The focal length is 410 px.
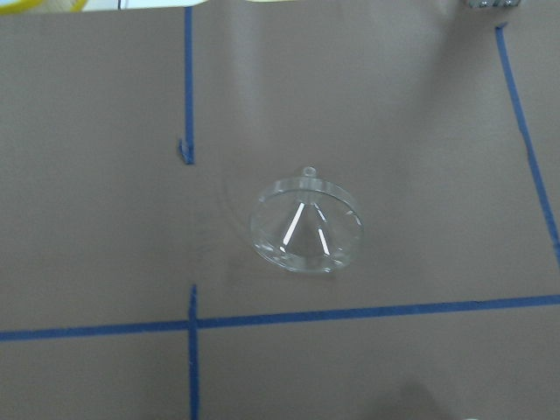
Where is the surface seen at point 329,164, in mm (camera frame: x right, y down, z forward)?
(57, -54, 470)

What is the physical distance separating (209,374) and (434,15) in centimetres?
51.3

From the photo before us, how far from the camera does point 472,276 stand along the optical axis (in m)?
0.43

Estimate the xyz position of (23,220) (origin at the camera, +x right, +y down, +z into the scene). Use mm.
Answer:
(-288, 9, 454)

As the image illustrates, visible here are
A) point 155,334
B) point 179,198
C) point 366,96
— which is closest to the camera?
point 155,334

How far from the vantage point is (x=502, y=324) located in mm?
419

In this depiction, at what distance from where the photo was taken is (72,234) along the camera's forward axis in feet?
1.47

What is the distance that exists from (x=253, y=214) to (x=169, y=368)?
18.1 cm

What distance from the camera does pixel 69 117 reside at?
0.49m

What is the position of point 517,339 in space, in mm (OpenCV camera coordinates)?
(243, 131, 414)

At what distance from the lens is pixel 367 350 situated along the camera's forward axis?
412mm

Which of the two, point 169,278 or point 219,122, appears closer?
point 169,278

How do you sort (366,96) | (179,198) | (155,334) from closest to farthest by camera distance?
1. (155,334)
2. (179,198)
3. (366,96)

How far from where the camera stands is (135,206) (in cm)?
45.7

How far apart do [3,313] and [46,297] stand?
4.8cm

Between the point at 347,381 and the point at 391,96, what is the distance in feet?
1.08

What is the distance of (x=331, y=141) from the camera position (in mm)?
478

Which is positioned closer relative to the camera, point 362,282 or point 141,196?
point 362,282

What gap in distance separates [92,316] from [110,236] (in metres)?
0.09

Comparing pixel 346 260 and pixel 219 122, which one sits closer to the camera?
pixel 346 260

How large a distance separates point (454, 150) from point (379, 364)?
0.842 ft

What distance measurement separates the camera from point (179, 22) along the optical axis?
1.723 feet

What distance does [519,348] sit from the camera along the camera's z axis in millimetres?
412
